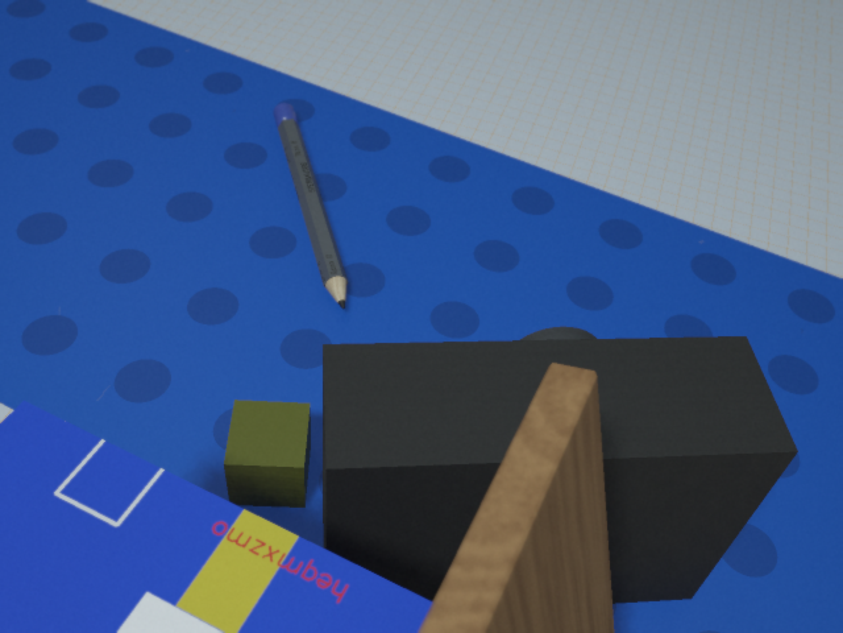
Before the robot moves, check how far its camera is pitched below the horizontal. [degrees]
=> 48°
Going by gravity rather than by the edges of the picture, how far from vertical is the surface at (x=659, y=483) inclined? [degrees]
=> 0°
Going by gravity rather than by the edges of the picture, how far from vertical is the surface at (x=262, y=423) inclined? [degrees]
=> 90°
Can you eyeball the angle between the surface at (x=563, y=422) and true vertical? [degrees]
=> 74°
